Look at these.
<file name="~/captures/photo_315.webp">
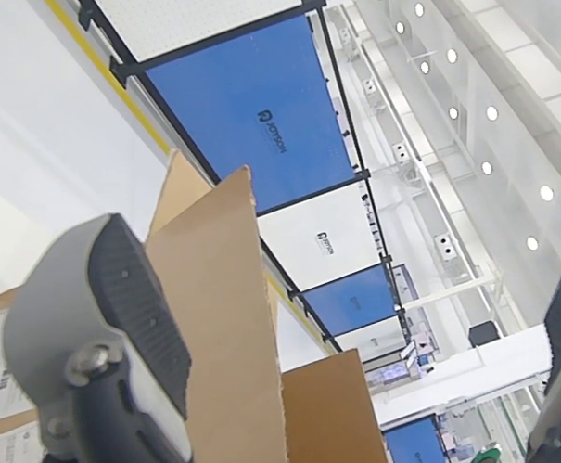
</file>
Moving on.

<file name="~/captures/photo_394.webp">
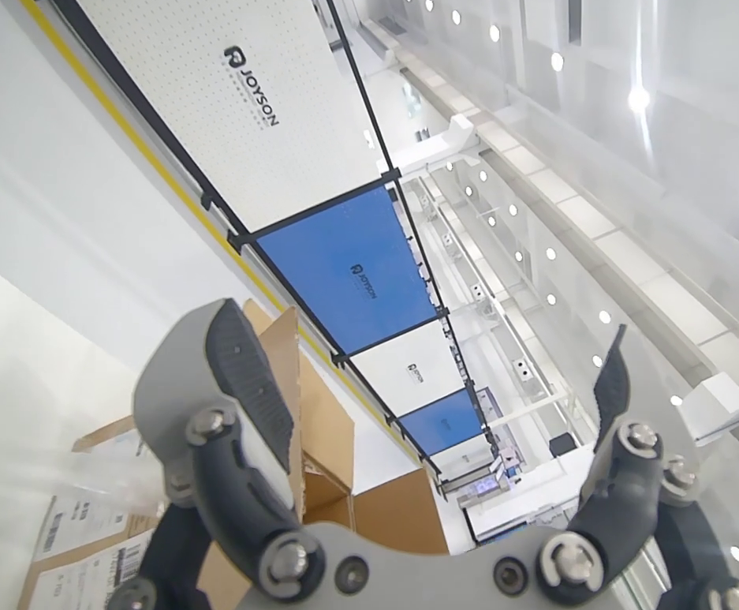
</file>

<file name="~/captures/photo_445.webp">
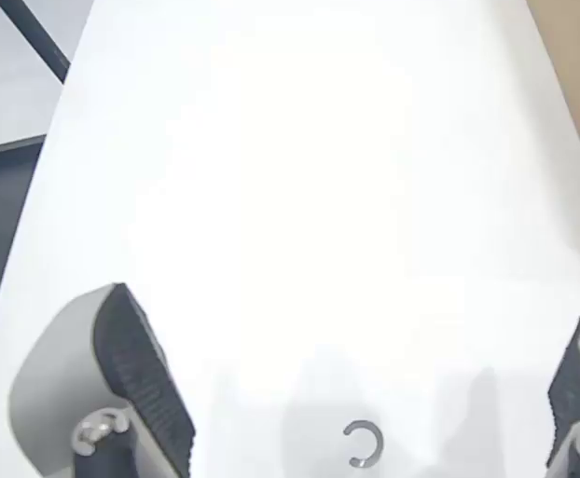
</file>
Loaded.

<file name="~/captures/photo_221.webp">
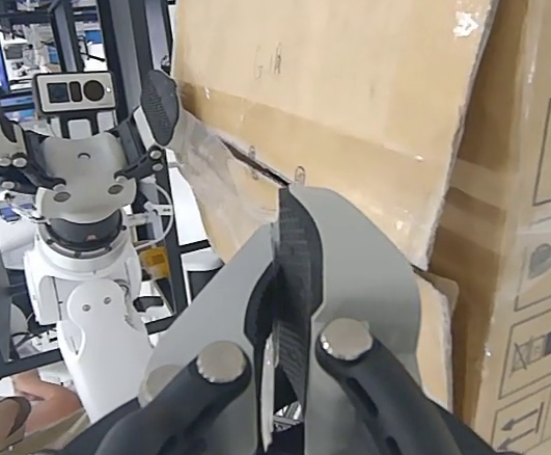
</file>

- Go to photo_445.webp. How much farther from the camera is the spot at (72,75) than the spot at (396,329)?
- ~0.6 feet
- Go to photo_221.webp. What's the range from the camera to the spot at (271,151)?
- ~0.8 feet
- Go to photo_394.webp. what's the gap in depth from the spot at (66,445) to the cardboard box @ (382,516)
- ~0.4 feet
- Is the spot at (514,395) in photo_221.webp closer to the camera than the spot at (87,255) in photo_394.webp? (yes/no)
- Yes
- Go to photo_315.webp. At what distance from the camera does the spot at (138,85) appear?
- ~8.9 feet
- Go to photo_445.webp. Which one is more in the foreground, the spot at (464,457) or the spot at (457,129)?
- The spot at (464,457)
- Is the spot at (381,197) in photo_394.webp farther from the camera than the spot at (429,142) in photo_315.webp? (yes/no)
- No
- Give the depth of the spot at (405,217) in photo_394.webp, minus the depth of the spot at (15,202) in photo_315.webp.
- 4.2 feet
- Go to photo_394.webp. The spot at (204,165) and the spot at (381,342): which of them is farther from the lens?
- The spot at (381,342)
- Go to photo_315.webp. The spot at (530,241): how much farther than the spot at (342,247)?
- ~16.1 feet
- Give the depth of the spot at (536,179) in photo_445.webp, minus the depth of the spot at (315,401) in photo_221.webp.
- 0.4 feet
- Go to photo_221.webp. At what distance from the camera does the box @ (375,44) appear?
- ~0.5 feet
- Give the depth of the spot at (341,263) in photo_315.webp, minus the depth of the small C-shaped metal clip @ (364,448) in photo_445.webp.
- 14.0 feet
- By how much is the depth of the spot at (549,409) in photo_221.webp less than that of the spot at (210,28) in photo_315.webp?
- 7.2 feet
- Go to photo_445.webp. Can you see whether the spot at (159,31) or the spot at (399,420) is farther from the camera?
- The spot at (159,31)
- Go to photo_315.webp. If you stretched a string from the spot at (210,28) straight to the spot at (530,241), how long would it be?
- ~29.7 feet
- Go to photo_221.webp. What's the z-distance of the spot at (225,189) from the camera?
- ~1.1 feet
